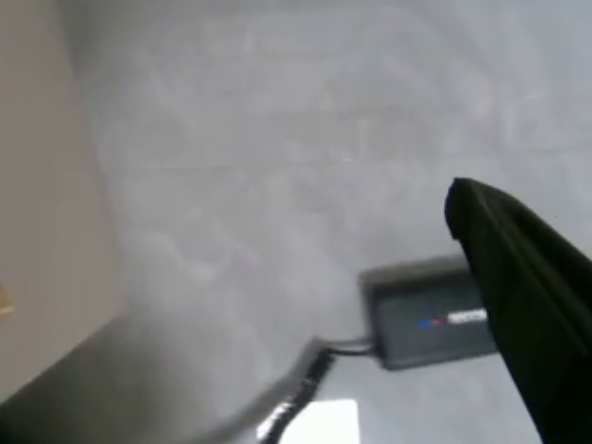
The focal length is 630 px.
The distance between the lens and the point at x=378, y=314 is 0.742 m.
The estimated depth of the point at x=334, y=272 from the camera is 0.762 m.
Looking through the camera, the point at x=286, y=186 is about 0.753 m away.
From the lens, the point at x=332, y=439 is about 0.759 m away.
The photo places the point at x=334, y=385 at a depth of 0.756 m.
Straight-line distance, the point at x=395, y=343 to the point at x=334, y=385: 0.087 m.
